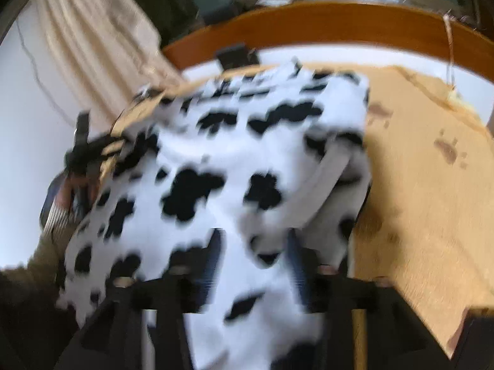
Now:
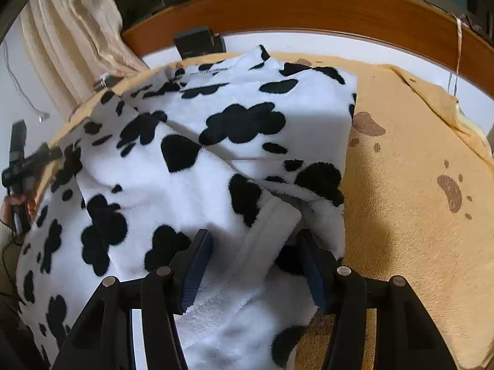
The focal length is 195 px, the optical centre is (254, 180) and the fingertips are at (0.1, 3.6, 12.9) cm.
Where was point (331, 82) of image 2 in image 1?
[349, 85]
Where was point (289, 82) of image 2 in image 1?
[320, 86]
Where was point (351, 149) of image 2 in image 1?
[367, 127]
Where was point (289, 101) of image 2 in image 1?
[323, 98]
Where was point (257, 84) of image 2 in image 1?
[298, 88]
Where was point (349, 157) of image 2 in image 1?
[366, 132]
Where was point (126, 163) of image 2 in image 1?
[213, 139]
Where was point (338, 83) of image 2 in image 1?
[355, 85]
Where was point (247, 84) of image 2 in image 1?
[290, 88]
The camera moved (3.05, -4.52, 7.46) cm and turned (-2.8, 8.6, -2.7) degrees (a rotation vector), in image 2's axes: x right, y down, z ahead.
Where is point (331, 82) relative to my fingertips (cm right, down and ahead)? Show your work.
In image 1: (349, 85)
Lens distortion: too large to triangulate
Estimated depth ≈ 17.3 cm
Right of the camera ≈ 8.0 cm
Down from the camera ≈ -10.2 cm
Offset = (right, down, depth) - fingertips = (8.0, -10.2, 17.3) - (0.1, 3.6, 12.9) = (7.9, -13.8, 4.4) cm
Between the fingers? no
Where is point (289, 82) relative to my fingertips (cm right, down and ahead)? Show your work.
In image 1: (320, 86)
Lens distortion: too large to triangulate
Estimated depth ≈ 19.2 cm
Right of the camera ≈ 3.8 cm
Down from the camera ≈ -10.8 cm
Offset = (right, down, depth) - fingertips = (3.8, -10.8, 19.2) - (0.1, 3.6, 12.9) = (3.7, -14.4, 6.3) cm
Between the fingers? no
